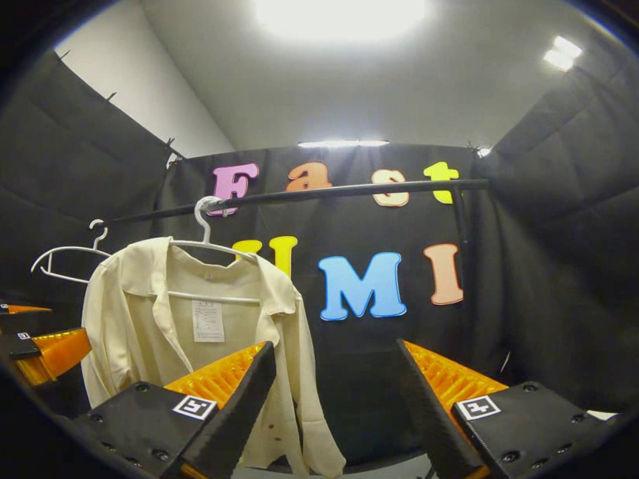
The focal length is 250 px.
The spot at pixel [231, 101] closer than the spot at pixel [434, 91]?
no
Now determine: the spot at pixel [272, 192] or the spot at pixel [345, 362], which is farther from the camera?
the spot at pixel [272, 192]
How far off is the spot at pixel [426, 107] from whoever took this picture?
206.2 centimetres
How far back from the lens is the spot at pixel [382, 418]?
77.1 centimetres
